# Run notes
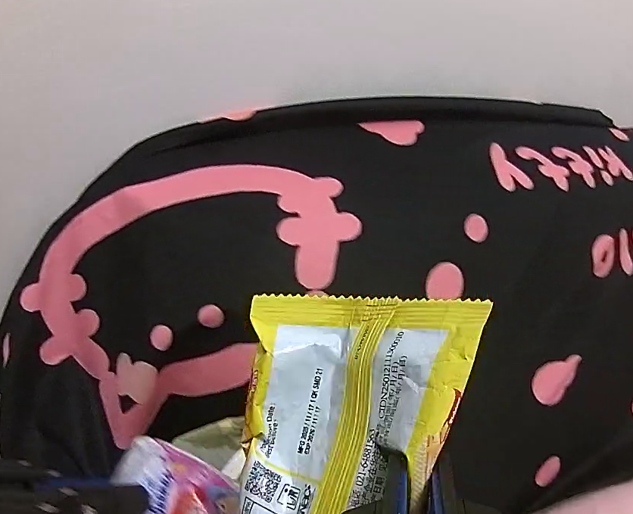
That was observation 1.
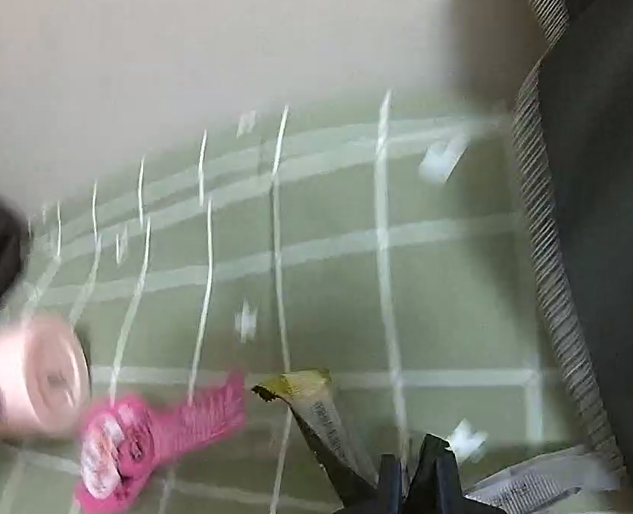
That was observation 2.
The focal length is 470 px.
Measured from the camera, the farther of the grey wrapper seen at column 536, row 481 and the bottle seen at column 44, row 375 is the bottle.
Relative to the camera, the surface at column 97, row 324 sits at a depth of twenty-three centimetres.
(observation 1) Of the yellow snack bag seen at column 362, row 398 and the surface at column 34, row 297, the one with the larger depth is the surface at column 34, row 297.
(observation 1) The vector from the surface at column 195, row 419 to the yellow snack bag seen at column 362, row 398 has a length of thirty centimetres.
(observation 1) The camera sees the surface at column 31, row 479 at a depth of twenty centimetres.
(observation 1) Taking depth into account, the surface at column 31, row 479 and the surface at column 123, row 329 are eighteen centimetres apart.
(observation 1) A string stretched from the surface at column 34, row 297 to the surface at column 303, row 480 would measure thirty-six centimetres.
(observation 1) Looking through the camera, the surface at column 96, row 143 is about forty-one centimetres away.
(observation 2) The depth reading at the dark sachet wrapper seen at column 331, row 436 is thirteen centimetres.
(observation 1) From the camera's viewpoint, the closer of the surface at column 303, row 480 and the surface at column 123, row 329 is the surface at column 303, row 480.
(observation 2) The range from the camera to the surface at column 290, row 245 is eighteen centimetres.
